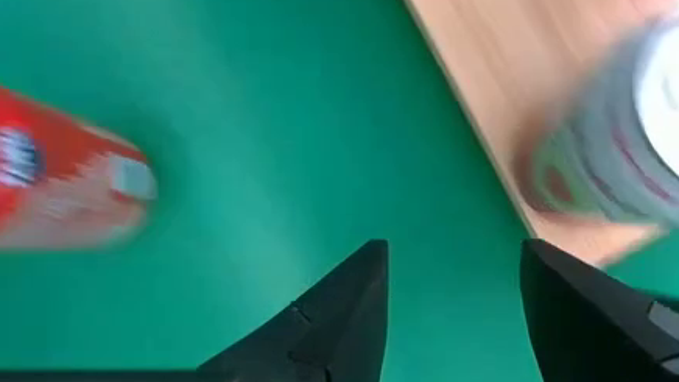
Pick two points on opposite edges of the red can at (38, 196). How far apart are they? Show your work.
True size ≈ 5.8 cm
Opposite edges: (38, 105), (38, 247)
Size in the image = 247 - 105 = 142 px
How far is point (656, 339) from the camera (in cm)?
6.5
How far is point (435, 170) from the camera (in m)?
0.304
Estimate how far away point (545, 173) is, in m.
0.215
